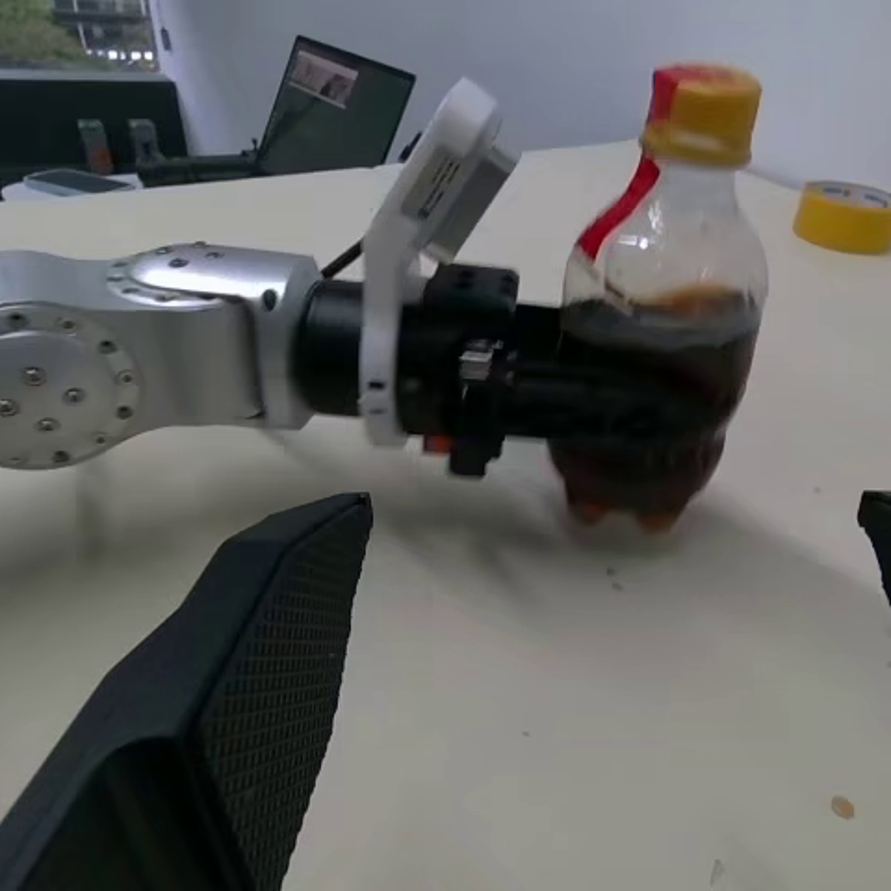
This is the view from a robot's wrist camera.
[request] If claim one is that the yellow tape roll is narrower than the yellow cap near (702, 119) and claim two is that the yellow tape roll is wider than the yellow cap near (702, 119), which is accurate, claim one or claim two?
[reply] Claim two.
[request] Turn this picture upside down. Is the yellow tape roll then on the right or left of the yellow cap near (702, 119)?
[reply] Left.
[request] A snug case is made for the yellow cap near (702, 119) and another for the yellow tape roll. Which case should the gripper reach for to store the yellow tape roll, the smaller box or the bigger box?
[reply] The bigger box.
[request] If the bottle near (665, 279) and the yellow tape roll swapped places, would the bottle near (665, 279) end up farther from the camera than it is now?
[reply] Yes.
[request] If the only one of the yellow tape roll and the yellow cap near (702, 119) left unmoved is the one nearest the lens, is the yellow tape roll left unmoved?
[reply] No.
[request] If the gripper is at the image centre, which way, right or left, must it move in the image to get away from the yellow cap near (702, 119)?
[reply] Left.
